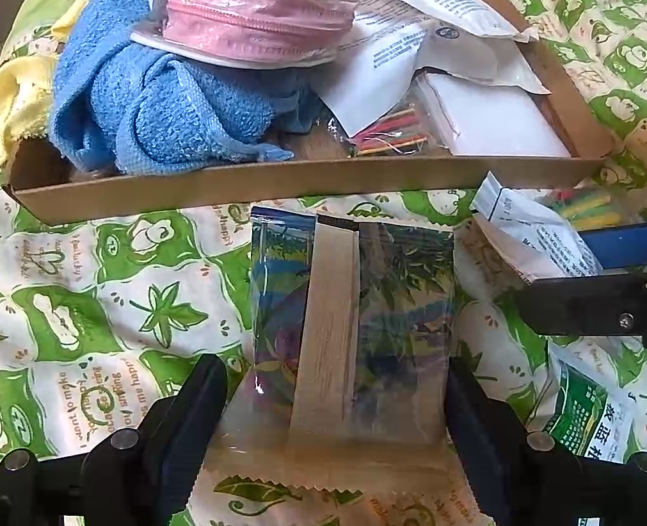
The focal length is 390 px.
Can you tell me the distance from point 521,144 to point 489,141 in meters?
0.021

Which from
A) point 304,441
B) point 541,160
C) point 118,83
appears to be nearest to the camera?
point 304,441

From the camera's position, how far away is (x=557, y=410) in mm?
130

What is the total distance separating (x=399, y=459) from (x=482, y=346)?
0.074 meters

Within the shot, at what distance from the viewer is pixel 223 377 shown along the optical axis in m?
0.104

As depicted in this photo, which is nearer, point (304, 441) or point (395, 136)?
point (304, 441)

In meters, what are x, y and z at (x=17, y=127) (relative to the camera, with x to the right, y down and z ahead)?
(-0.136, -0.060, 0.128)

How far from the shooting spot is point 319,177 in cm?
16.0

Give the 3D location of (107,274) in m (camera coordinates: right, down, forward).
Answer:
(-0.088, 0.004, 0.143)

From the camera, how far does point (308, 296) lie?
0.109 metres

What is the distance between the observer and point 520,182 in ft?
0.602

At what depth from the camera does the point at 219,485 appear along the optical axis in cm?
11.5

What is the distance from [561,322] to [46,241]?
0.206m

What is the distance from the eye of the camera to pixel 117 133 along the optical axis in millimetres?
110

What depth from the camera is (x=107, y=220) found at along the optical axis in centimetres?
16.0

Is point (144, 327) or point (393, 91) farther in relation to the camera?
point (393, 91)

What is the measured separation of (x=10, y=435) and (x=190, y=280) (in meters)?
0.097
